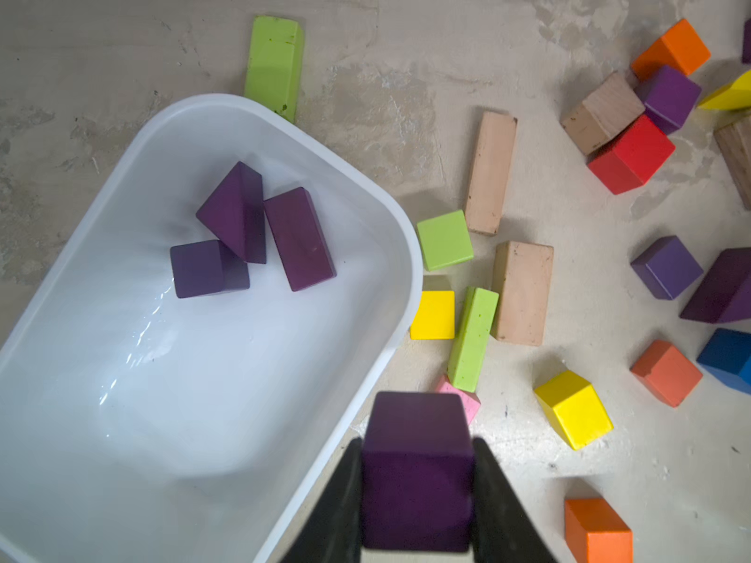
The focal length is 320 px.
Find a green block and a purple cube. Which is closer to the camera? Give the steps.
Green block: at (279, 38), depth ~ 20.3 cm
Purple cube: at (416, 452), depth ~ 7.5 cm
Comparison: 7.5 < 20.3
Closer: purple cube
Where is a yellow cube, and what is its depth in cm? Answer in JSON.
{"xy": [566, 395], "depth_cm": 19.6}
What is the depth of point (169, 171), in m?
0.173
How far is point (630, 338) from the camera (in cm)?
22.2
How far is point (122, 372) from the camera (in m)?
0.213
